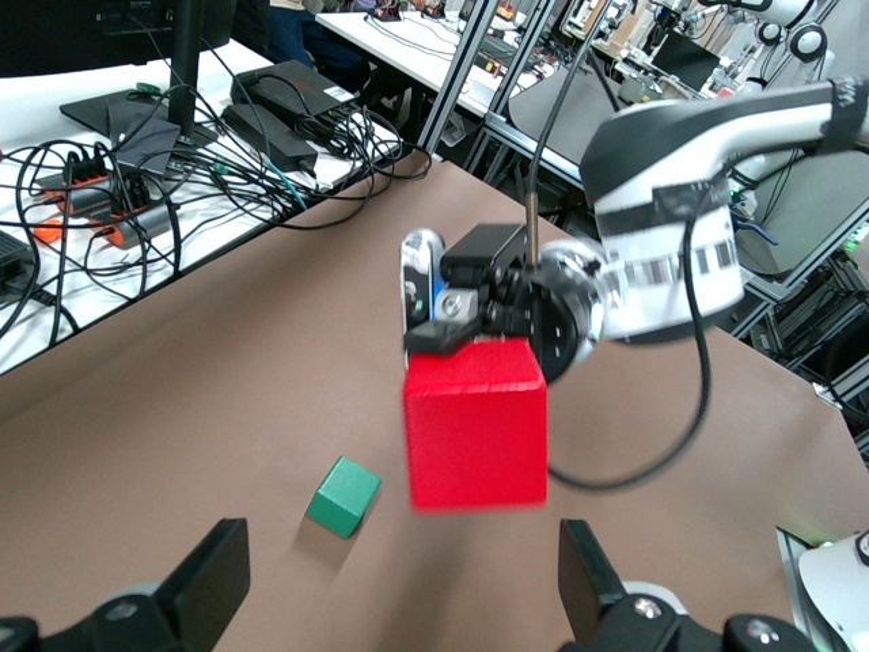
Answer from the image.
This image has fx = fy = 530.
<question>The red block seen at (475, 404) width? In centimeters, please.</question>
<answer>7.0 centimetres.</answer>
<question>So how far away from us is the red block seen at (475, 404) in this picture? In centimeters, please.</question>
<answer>25.8 centimetres.</answer>
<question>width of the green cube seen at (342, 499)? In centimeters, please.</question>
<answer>5.2 centimetres.</answer>
